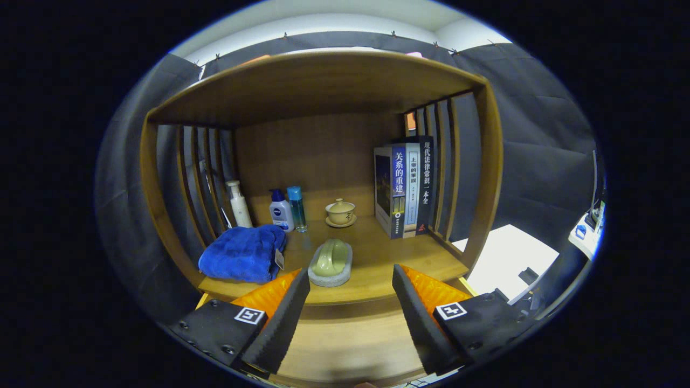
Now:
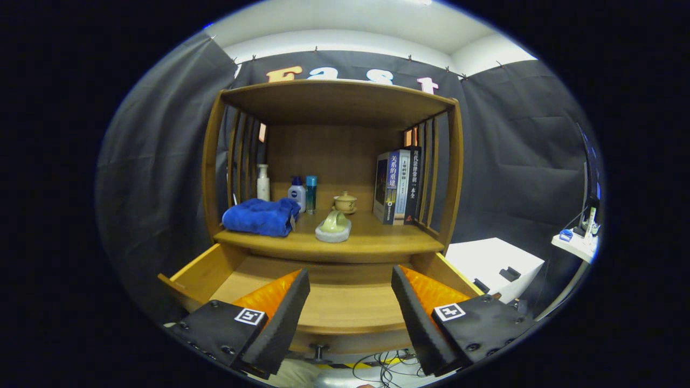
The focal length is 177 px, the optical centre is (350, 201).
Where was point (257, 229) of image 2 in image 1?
[239, 277]
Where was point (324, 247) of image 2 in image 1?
[322, 294]
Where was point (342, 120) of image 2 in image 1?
[320, 109]
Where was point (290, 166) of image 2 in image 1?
[267, 175]
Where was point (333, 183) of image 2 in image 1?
[322, 188]
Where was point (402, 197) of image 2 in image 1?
[413, 205]
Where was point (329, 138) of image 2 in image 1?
[309, 133]
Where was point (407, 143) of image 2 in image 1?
[410, 129]
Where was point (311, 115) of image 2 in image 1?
[278, 108]
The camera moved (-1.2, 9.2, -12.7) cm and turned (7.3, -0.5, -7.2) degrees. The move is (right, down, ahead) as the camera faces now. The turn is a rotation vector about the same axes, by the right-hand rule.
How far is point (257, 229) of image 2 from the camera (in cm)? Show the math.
Same point in image 1: (239, 277)
Lens distortion: too large to triangulate
Depth ≈ 35.6 cm
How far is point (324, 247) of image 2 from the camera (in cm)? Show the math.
Same point in image 1: (322, 294)
Lens distortion: too large to triangulate
Depth ≈ 34.9 cm
